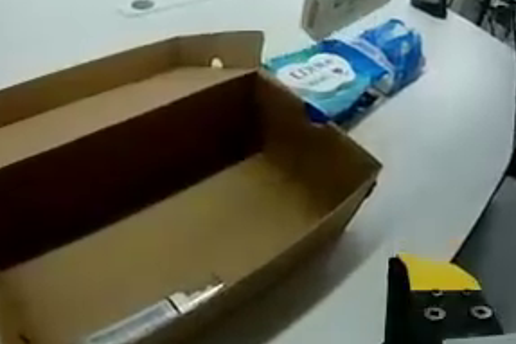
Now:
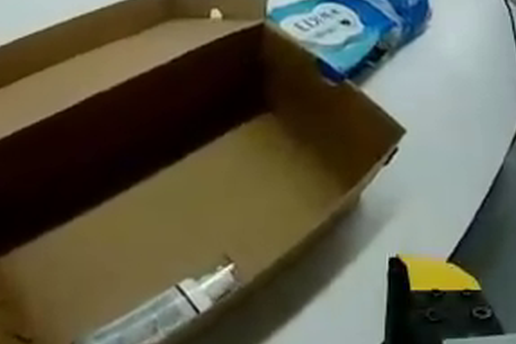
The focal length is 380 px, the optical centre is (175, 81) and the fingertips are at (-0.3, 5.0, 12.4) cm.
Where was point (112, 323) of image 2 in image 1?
[108, 328]
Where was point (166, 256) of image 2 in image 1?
[161, 273]
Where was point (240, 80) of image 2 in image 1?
[235, 122]
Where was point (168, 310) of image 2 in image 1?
[160, 321]
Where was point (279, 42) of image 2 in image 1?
[271, 88]
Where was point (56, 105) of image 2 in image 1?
[70, 135]
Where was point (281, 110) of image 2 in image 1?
[271, 150]
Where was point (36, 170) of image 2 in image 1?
[49, 192]
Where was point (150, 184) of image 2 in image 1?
[150, 211]
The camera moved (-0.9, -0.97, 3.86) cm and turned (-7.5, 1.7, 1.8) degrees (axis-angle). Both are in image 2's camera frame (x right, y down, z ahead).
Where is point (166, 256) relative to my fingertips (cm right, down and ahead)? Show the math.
In image 1: (161, 273)
Lens distortion: too large to triangulate
Estimated depth ≈ 25.8 cm
Right of the camera ≈ -0.7 cm
Down from the camera ≈ 12.8 cm
From the fingertips = (right, down, depth) - fingertips = (-0.7, 12.8, 25.8) - (-0.3, 5.0, 12.4) = (-0.4, 7.8, 13.4) cm
Between the fingers? no
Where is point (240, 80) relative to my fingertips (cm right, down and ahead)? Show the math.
In image 1: (235, 122)
Lens distortion: small
With the camera's turn undone = (235, 122) rotated by (7.5, -1.7, -1.8) degrees = (224, 70)
Parallax in x = 224 - 240 = -16 px
Pixels from centre = 224 - 175 = 49 px
Depth = (focal length · move right - pixels from centre · move ahead) / parallax = (380 · (-0.9) - 49 · 3.86) / (-16) = (-342 - 189.14) / (-16) = -531.14 / (-16) = 33.2 cm
Right of the camera = (x - centre x) · depth / focal length = (240 - 175) · 33.2 / 380 = 5.7 cm
Down from the camera = (y - centre y) · depth / focal length = (80 - 81) · 33.2 / 380 = -0.1 cm
From the fingertips = (right, down, depth) - fingertips = (5.7, -0.1, 33.2) - (-0.3, 5.0, 12.4) = (6.0, -5.1, 20.8) cm
Between the fingers? no
